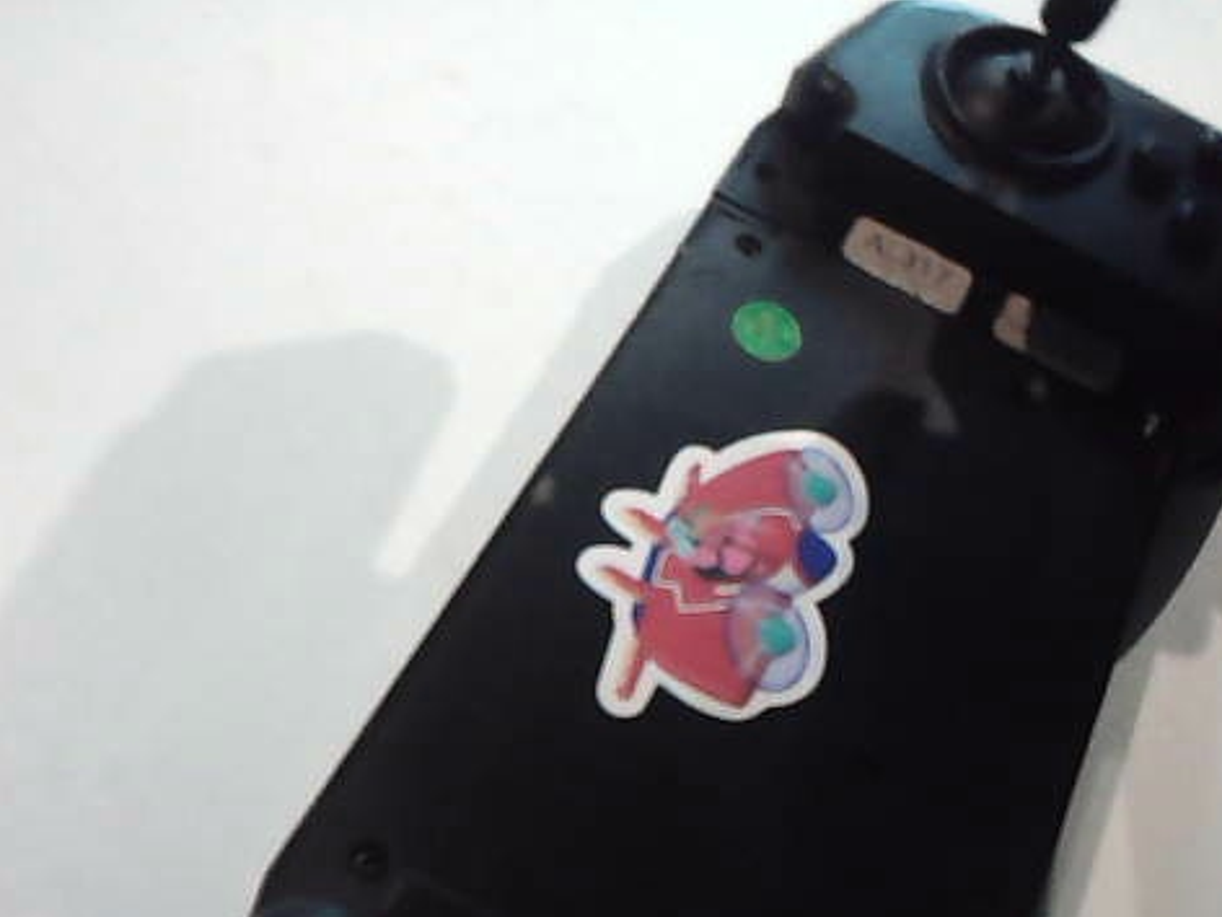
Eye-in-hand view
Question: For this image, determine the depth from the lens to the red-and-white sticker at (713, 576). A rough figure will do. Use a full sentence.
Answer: The red-and-white sticker at (713, 576) appears at a camera distance of 15 centimeters.

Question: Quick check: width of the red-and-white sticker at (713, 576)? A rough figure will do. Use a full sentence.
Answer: To grasp the red-and-white sticker at (713, 576), the gripper must open about 4 centimeters.

